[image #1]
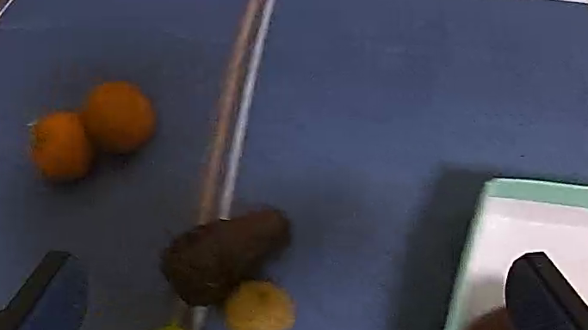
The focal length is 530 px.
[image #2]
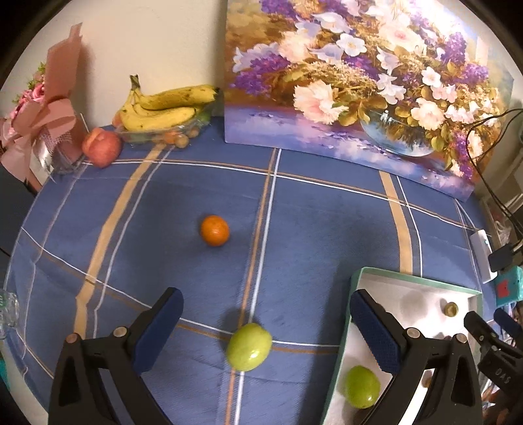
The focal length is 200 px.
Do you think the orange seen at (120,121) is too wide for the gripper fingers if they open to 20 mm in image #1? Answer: Yes.
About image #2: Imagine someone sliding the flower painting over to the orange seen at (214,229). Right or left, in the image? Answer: Left.
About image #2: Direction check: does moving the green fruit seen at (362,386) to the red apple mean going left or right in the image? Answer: Left.
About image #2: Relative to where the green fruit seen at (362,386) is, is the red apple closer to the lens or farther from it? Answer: Farther.
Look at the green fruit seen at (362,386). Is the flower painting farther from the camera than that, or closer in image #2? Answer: Farther.
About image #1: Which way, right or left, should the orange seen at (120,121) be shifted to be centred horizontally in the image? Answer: Right.
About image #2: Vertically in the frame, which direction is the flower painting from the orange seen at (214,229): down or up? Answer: Up.
